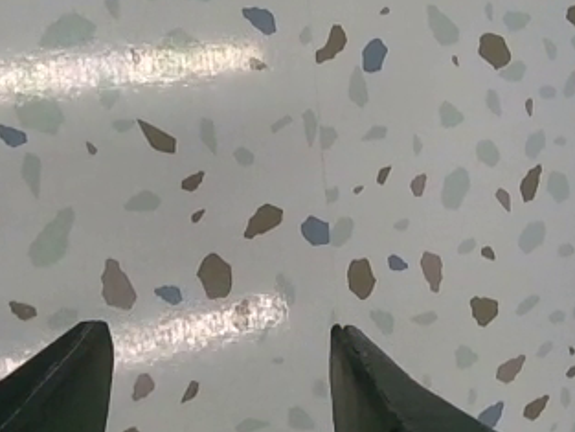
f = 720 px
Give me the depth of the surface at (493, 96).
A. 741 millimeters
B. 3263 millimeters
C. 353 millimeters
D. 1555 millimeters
C.
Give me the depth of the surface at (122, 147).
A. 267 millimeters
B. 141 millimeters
A.
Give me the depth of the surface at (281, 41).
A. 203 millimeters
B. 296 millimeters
B.
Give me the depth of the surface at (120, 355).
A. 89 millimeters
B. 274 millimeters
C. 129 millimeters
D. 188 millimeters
B.
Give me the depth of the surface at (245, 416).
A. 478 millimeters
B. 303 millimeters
B.
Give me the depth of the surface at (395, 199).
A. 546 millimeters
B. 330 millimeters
B.
